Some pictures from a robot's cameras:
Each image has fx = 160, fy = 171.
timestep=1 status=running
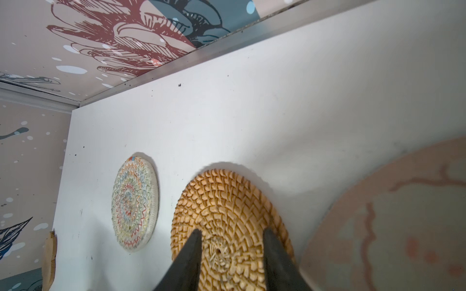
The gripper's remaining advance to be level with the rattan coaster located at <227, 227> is 1.5 centimetres.
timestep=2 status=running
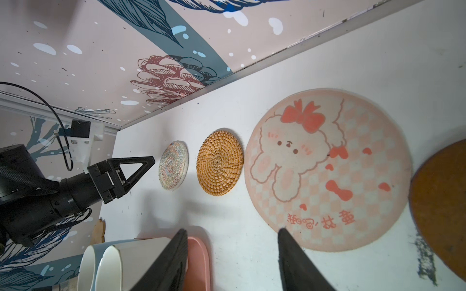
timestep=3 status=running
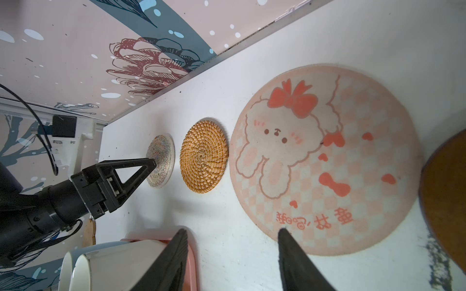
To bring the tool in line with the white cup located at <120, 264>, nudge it left.
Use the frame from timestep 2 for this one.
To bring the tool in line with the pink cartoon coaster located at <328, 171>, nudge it right.
